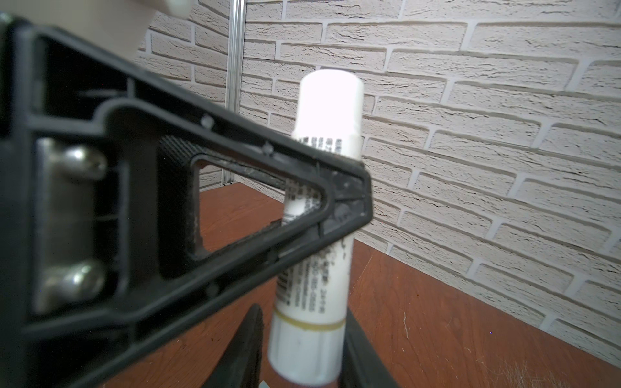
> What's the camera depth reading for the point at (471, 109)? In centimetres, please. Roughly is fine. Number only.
44
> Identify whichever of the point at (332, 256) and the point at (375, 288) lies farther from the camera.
point at (375, 288)
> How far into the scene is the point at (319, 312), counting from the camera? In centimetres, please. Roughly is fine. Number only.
6
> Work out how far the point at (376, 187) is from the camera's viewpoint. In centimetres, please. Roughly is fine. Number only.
57
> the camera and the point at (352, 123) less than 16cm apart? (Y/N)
Y
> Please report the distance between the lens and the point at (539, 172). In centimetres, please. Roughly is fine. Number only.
41
